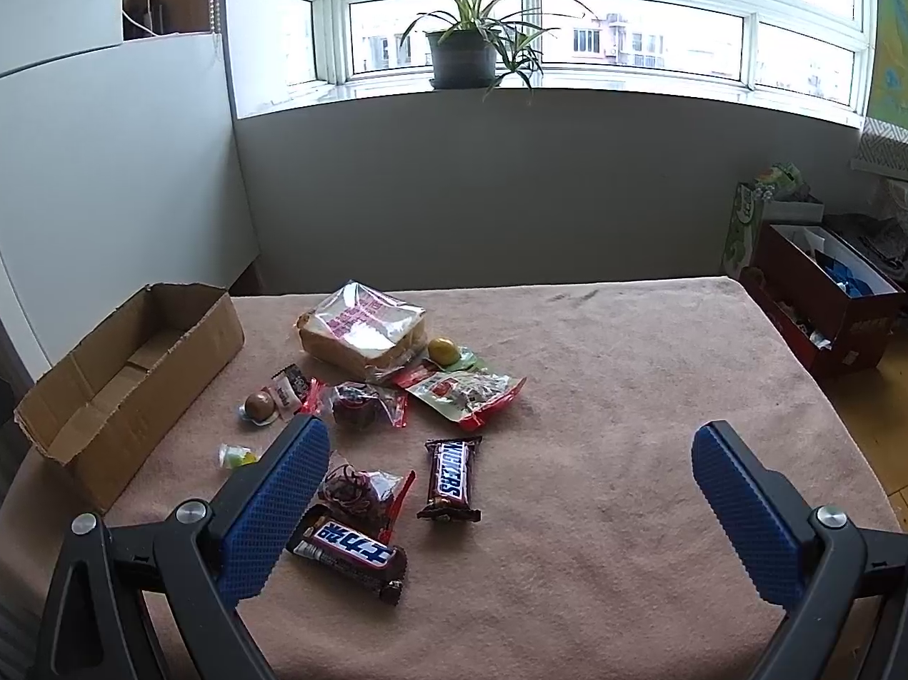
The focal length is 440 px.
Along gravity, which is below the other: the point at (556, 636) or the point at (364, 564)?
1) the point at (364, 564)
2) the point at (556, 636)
2) the point at (556, 636)

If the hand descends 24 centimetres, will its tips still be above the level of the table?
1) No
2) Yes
1) No

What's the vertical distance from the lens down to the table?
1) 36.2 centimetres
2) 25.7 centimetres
2) 25.7 centimetres

